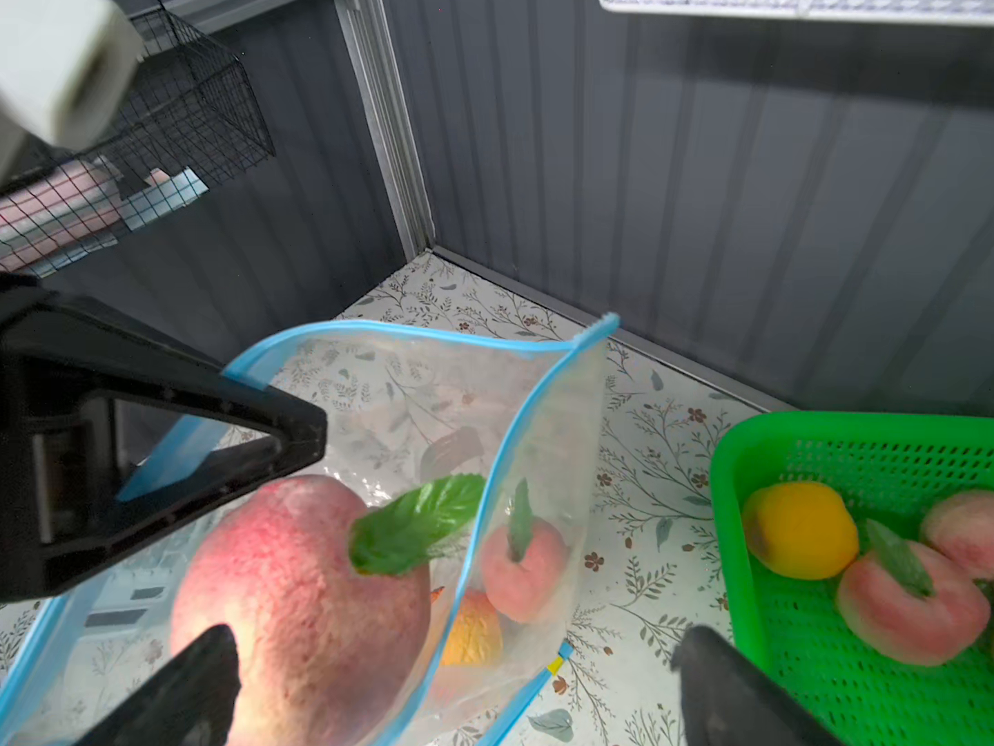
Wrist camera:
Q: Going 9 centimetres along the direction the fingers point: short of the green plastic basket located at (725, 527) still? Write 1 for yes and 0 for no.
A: 1
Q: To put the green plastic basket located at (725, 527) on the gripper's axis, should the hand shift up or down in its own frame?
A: down
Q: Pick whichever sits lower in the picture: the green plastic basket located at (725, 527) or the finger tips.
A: the finger tips
